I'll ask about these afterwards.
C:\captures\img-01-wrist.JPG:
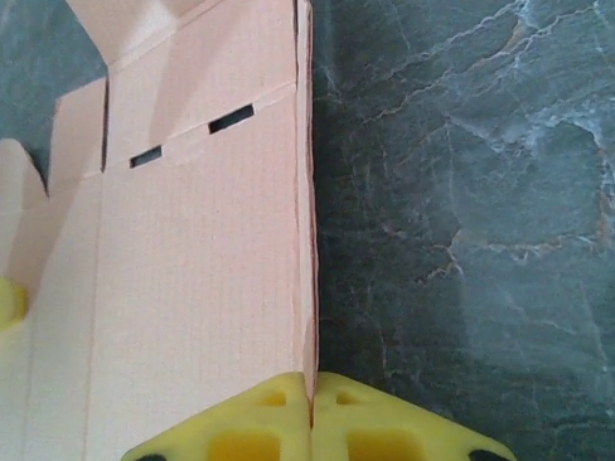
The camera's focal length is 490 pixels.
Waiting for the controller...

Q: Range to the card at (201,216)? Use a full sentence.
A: The z-distance from the camera to the card at (201,216) is 16 centimeters.
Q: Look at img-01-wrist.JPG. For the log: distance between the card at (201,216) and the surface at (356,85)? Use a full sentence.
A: A straight line from the card at (201,216) to the surface at (356,85) would be 6 centimeters long.
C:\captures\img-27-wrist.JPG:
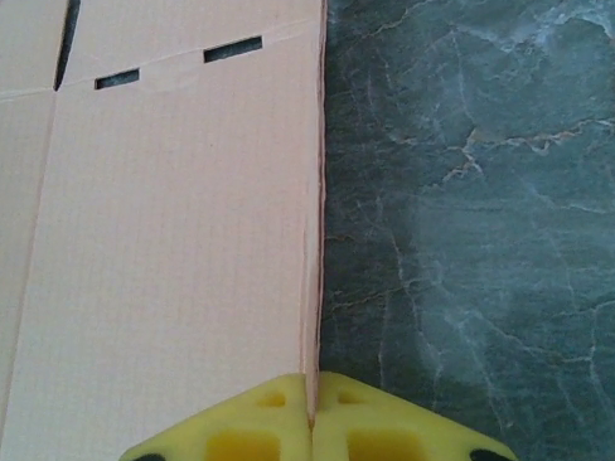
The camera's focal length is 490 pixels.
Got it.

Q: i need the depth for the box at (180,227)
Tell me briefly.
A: The scene depth at the box at (180,227) is 14 centimeters.
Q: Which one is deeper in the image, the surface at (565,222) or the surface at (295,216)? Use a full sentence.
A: As for the surface at (295,216) and the surface at (565,222), the farther away is the surface at (295,216).
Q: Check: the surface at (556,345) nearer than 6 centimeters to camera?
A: no
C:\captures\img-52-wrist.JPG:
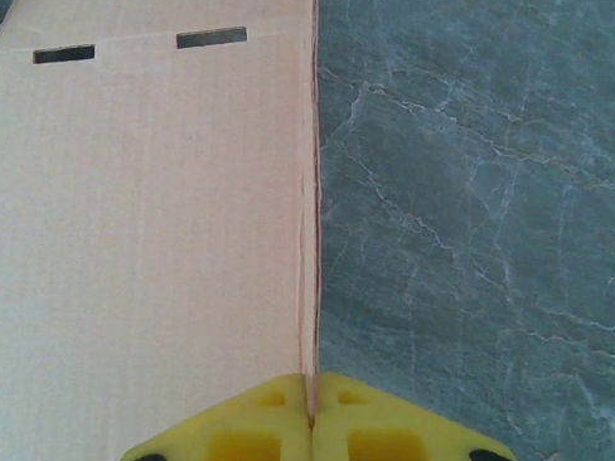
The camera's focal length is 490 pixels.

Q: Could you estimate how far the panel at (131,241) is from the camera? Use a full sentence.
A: Seen from the camera, the panel at (131,241) lies at a depth of 13 centimeters.
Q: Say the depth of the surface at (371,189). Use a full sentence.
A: In camera coordinates, the surface at (371,189) has a depth of 18 centimeters.
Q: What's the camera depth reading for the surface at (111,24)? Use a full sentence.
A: Relative to the camera, the surface at (111,24) sits at a depth of 15 centimeters.
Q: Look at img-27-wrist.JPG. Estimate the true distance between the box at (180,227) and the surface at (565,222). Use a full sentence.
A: The real-world distance between the box at (180,227) and the surface at (565,222) is approximately 9 centimeters.
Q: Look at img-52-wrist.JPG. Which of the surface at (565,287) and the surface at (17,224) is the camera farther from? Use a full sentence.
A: Comparing the surface at (565,287) with the surface at (17,224), the object at greater depth is the surface at (565,287).
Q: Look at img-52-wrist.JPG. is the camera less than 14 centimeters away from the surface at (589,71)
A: no
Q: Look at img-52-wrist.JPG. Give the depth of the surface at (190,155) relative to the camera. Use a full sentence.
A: Judging by eye, the surface at (190,155) is 13 centimeters from the camera.
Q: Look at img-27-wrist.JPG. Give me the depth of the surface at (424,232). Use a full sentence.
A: Measured from the camera, the surface at (424,232) is 11 centimeters away.
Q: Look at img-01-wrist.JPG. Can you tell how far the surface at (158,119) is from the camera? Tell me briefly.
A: The scene depth at the surface at (158,119) is 18 centimeters.
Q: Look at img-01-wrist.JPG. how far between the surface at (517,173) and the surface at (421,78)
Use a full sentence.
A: Measured in 3D, the distance from the surface at (517,173) to the surface at (421,78) is 4 centimeters.
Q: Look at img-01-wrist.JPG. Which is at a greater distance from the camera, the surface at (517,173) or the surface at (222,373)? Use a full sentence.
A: Between the surface at (517,173) and the surface at (222,373), the object deeper in the scene is the surface at (222,373).
